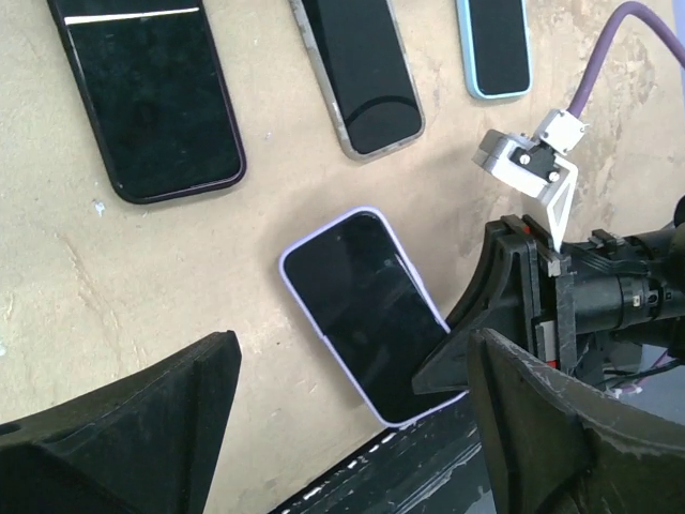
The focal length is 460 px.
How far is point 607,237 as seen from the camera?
0.928 ft

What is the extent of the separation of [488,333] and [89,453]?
0.335 ft

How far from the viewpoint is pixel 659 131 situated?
553 millimetres

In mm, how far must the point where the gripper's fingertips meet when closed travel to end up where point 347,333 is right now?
170

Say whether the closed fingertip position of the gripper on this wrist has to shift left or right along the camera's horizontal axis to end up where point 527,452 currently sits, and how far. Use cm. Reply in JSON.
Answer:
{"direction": "right", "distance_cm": 3.4}

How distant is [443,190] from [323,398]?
7.55 inches

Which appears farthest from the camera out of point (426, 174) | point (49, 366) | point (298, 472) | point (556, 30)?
point (556, 30)

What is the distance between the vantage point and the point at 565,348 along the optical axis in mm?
266

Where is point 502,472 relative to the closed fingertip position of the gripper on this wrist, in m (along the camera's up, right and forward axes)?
(-0.027, 0.035, -0.039)

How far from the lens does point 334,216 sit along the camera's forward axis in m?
0.330

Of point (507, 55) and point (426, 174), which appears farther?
point (507, 55)

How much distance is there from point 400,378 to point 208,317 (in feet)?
0.451

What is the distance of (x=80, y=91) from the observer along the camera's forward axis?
247mm

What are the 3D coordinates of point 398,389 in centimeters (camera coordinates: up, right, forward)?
(-9.4, 4.1, 32.5)

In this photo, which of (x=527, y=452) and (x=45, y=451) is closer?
(x=45, y=451)

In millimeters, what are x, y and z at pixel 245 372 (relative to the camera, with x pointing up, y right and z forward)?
(-75, -62, 304)

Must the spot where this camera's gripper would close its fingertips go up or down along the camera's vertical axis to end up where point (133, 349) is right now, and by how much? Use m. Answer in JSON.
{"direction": "down", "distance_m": 0.027}

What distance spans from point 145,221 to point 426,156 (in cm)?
21.4

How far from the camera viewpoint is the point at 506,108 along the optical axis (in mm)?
412

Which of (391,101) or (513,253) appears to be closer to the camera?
(513,253)

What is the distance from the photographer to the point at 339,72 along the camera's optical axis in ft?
1.039

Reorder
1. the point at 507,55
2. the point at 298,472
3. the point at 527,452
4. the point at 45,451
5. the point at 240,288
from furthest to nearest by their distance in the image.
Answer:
the point at 507,55 > the point at 298,472 > the point at 240,288 > the point at 527,452 > the point at 45,451

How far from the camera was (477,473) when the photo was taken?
405 millimetres

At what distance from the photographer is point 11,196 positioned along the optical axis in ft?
0.792

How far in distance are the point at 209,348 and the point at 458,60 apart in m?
0.345

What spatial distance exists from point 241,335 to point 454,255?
190 mm

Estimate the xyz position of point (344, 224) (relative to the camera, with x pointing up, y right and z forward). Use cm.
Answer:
(2.2, 0.2, 31.1)
